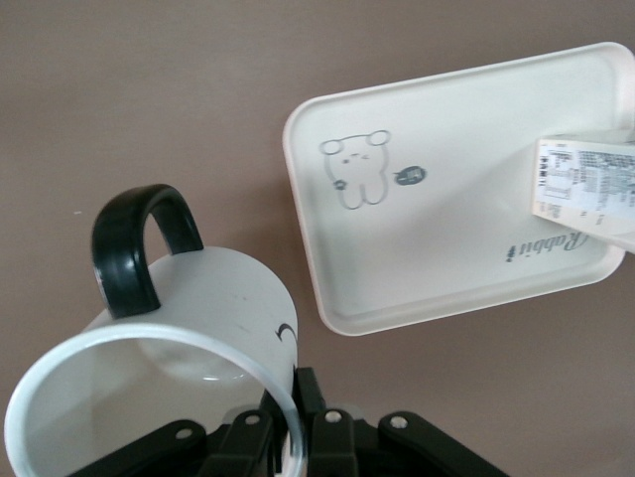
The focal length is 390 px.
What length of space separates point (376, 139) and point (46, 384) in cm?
28.3

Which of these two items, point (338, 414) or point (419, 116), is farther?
point (419, 116)

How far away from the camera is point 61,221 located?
1.067ft

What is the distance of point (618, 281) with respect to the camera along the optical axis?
1.304 feet

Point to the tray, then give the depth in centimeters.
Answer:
(446, 229), 36.0 centimeters

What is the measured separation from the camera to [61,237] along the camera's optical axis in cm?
32.9

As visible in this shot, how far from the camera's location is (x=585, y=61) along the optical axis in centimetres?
32.8

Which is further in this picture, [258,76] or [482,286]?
[482,286]

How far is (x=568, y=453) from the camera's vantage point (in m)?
0.462

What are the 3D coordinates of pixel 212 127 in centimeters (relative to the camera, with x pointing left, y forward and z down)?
(8.9, 31.6, -9.5)

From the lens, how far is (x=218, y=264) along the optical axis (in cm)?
15.8

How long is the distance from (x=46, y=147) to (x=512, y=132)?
15.51 inches

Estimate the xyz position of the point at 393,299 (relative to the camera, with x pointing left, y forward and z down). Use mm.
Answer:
(-71, 376, 55)

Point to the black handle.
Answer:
(135, 243)

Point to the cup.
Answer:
[188, 347]

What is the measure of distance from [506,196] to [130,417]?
1.118 ft

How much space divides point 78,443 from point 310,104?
0.268 metres

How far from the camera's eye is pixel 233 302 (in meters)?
0.136

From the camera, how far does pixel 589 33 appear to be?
1.060 feet

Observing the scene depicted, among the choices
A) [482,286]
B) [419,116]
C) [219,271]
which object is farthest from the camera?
[482,286]
